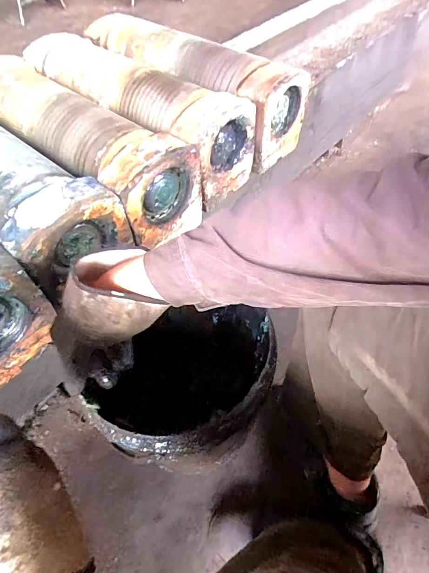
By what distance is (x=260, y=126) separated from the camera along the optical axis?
27.37 inches

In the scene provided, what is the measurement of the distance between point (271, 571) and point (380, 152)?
4.781 ft

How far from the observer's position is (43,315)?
0.496m

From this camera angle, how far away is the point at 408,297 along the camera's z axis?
288 mm

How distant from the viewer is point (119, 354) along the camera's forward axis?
44.0cm

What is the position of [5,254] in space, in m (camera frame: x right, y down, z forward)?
(-0.265, -0.040, 0.449)

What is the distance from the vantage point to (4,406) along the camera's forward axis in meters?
0.715

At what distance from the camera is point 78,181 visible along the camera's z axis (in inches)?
19.95

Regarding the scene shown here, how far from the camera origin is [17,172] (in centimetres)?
49.8

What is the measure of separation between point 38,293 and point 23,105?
0.407m

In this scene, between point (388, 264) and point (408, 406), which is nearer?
point (388, 264)

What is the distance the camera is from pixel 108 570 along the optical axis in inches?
24.75

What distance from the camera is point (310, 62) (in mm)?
1464

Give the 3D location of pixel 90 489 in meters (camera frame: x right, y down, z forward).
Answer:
(-0.245, 0.399, 0.697)

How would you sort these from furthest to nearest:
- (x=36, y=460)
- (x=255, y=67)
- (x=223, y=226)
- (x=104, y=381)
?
(x=255, y=67) → (x=104, y=381) → (x=223, y=226) → (x=36, y=460)

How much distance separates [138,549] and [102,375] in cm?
43.2

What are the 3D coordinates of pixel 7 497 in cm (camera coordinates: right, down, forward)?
(-11.0, 11.2, 18.8)

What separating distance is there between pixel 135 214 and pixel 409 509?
2.375 ft

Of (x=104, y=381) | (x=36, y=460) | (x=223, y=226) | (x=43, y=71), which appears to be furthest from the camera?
(x=43, y=71)

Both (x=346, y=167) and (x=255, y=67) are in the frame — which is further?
(x=346, y=167)

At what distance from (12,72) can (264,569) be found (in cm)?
95.0

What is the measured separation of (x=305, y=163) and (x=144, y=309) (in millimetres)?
1010

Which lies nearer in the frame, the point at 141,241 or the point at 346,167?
the point at 141,241
